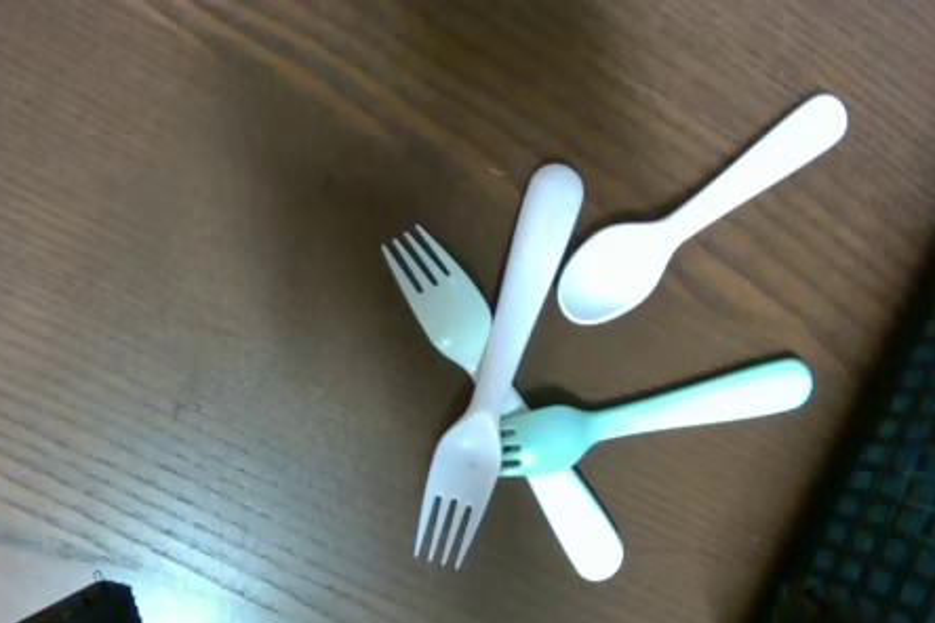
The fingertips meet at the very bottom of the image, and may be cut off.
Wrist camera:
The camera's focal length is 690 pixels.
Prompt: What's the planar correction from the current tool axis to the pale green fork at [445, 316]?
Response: 0.1 cm to the left; 2.1 cm down.

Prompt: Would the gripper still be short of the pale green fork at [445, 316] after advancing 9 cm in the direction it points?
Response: Yes.

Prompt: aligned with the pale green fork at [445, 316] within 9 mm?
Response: No.

